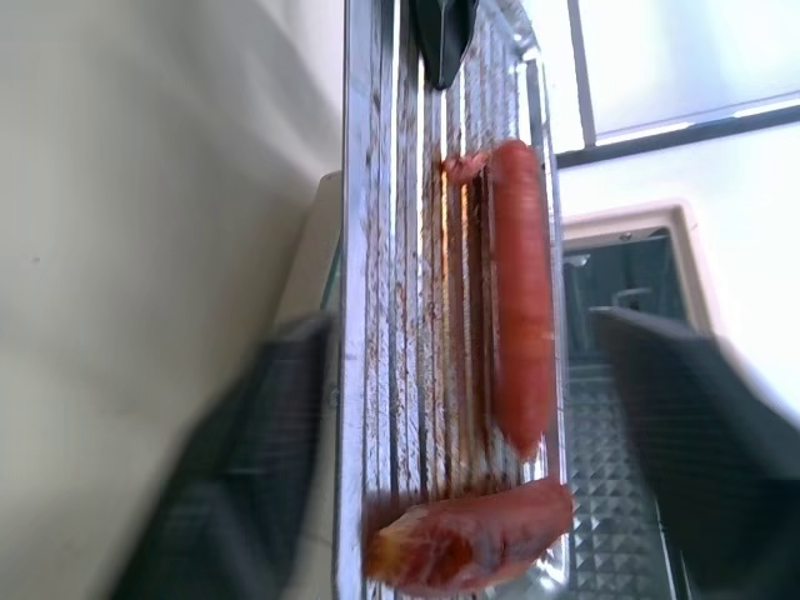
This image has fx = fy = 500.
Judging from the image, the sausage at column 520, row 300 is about 11 cm long.
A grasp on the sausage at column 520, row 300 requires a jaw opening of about 2 cm.
